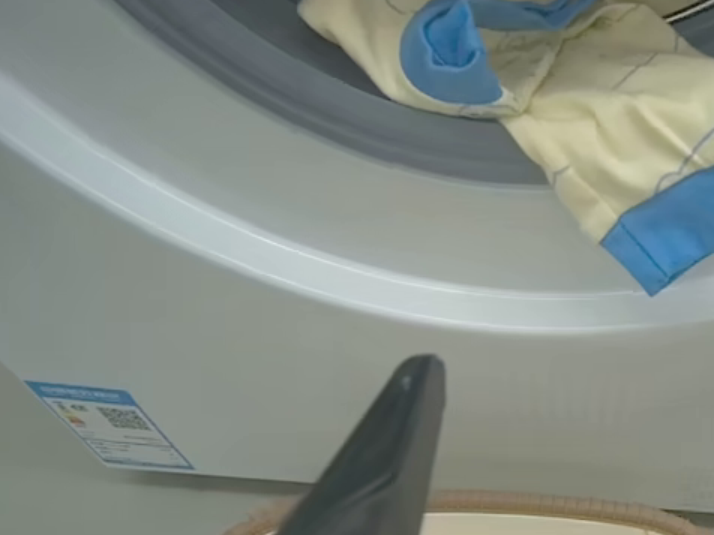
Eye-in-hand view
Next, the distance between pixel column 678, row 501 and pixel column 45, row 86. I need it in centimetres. about 41.1 cm
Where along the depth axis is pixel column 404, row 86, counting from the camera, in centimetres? about 28.1 cm
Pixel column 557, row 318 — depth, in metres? about 0.339 m
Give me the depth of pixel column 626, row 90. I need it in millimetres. about 257 mm
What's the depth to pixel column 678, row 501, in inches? about 17.6 in
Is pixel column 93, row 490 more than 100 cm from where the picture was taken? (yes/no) no
